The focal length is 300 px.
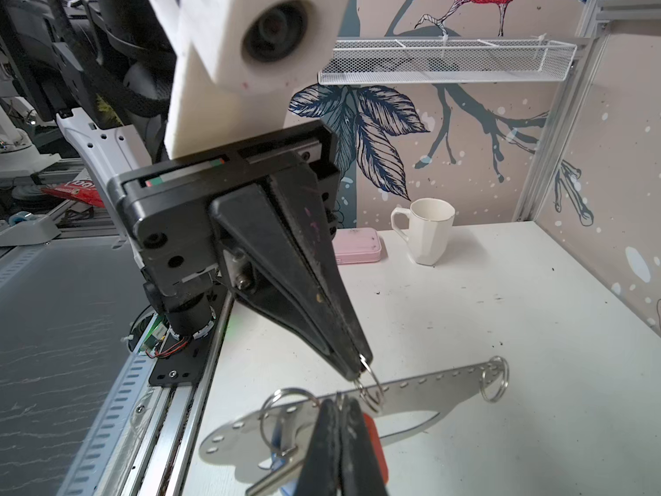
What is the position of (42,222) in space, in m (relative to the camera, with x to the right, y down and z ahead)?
(-0.678, -0.058, 0.721)

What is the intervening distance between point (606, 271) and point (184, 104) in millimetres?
784

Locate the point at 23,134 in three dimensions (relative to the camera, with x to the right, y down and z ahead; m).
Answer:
(-1.080, -0.377, 1.075)

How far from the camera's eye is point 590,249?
0.61 m

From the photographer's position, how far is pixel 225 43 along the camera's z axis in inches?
2.61

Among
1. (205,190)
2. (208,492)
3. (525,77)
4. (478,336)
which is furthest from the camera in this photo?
(525,77)

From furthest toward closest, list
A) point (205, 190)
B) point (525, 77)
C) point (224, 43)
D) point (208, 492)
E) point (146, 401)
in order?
point (525, 77)
point (146, 401)
point (208, 492)
point (205, 190)
point (224, 43)

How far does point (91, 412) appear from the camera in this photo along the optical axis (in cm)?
41.0

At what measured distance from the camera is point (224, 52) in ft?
0.22

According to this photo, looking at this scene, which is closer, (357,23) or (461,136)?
(357,23)

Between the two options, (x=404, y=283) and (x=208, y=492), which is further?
(x=404, y=283)

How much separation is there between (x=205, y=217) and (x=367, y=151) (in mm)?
620

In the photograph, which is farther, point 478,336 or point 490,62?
point 490,62

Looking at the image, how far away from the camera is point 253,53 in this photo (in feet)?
0.25

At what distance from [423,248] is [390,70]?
0.33 meters

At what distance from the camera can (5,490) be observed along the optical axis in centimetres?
34.7

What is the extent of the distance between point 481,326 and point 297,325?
0.46m

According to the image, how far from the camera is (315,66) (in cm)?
8.7

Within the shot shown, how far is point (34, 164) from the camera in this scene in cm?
107.6

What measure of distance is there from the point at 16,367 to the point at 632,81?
112.0cm

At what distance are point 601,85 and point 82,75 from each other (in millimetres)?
822

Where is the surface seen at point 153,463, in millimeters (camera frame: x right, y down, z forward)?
(-207, 238, 360)

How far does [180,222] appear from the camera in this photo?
112 mm
